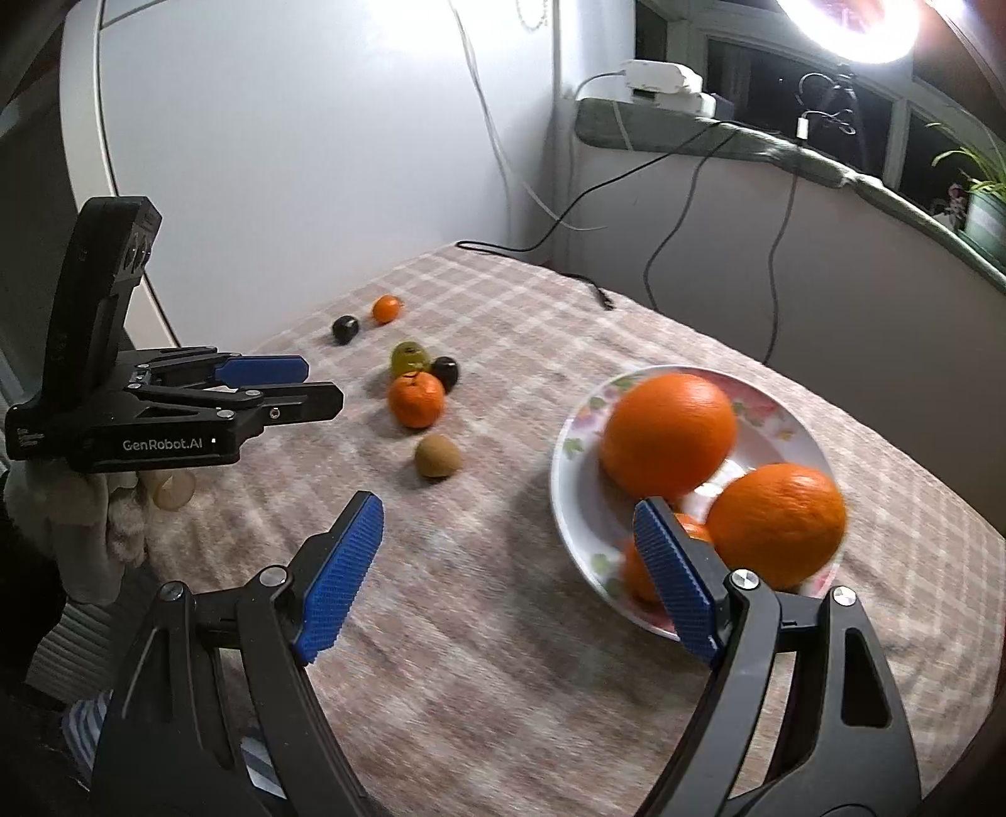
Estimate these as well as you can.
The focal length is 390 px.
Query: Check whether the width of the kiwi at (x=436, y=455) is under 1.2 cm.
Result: no
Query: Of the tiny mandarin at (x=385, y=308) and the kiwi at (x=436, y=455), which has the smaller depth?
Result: kiwi
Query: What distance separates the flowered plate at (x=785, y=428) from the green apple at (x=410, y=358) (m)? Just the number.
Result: 0.262
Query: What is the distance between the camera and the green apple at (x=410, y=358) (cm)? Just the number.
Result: 26.8
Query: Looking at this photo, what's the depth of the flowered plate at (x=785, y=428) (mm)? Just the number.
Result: 204
